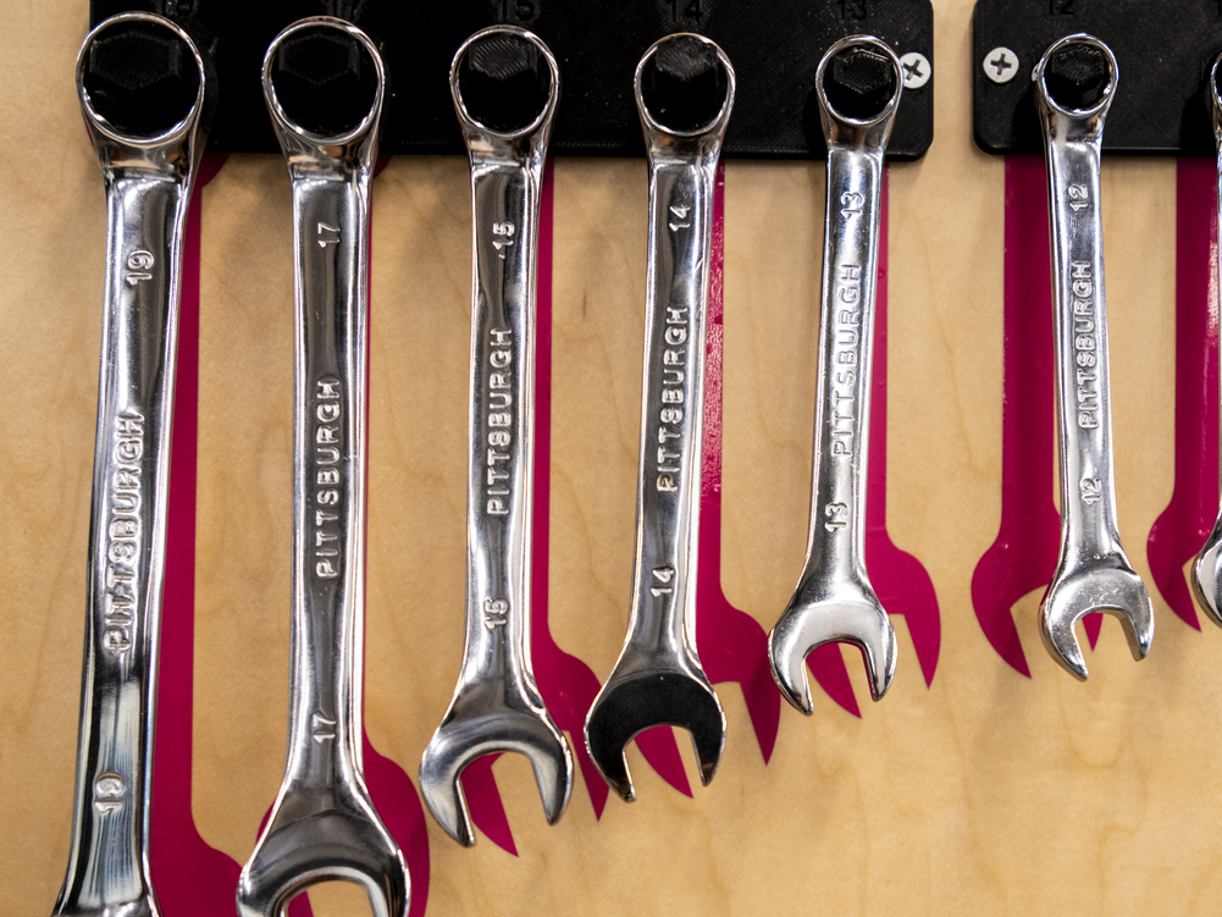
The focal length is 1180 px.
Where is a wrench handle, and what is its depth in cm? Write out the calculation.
Pixel: (127, 541)
Edges: (106, 905), (147, 171)
Apparent size = sqrt((147 - 106)^2 + (905 - 171)^2) = 735 px
Physical size ≈ 16.3 cm
Distance = focal length * physical size / apparent size = 1180 * 16.3 / 735 = 26.2 cm
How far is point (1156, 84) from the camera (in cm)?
29.8
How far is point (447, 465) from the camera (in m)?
0.29
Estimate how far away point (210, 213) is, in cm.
28.9
